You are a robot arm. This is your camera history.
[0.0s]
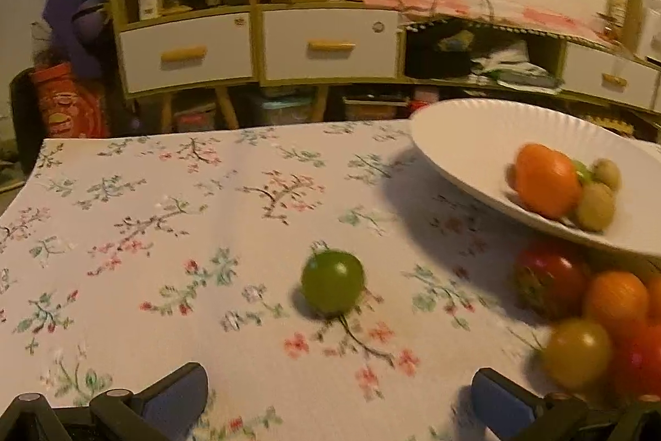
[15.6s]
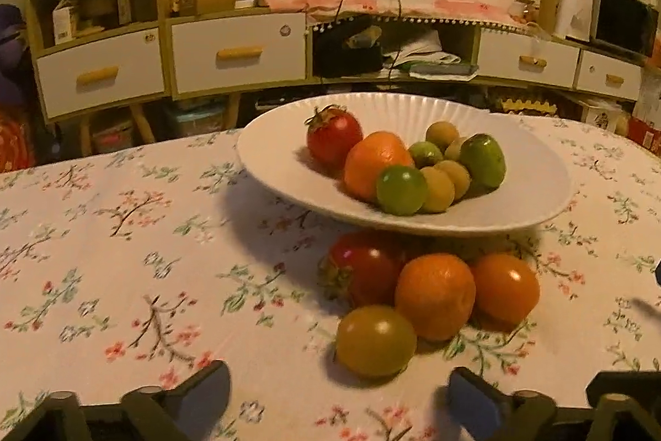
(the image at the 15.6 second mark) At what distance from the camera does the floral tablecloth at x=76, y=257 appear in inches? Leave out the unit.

8.2

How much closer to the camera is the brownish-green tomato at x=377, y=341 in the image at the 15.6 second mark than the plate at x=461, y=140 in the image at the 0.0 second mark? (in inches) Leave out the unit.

4.7

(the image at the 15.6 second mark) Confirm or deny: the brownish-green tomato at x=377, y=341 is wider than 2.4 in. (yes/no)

no

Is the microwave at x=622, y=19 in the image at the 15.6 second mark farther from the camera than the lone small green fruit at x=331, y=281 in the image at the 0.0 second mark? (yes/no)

yes

